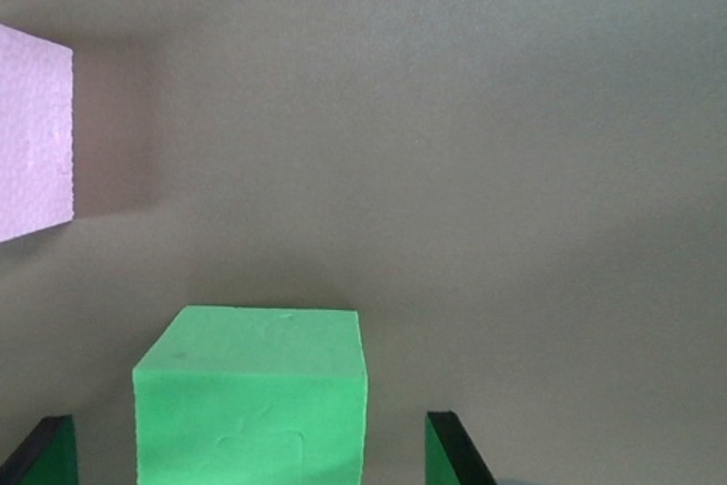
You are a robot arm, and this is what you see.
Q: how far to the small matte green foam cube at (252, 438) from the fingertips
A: It measures 0.010m.
